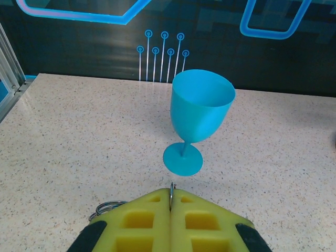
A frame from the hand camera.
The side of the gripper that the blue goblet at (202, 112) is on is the right.
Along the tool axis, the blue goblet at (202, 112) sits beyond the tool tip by 16 centimetres.
